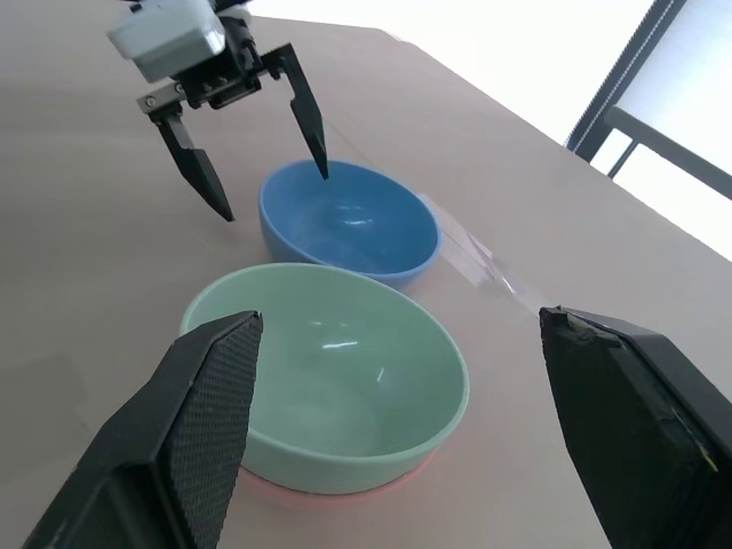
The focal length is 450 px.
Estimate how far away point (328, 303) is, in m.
0.271
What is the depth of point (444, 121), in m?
0.654
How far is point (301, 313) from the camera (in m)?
0.267
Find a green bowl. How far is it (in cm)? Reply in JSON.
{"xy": [333, 365], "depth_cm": 27.4}
